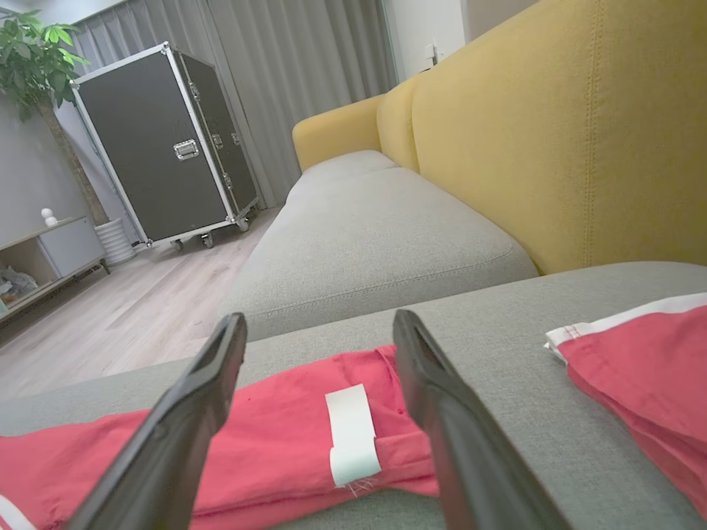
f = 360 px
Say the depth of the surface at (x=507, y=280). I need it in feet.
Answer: 2 feet.
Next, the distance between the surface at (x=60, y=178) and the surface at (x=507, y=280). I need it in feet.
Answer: 12 feet.
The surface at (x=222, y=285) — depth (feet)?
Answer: 6 feet.
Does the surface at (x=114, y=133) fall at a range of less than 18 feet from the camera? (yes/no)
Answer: Yes.
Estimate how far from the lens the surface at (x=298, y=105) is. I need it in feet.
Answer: 11 feet.
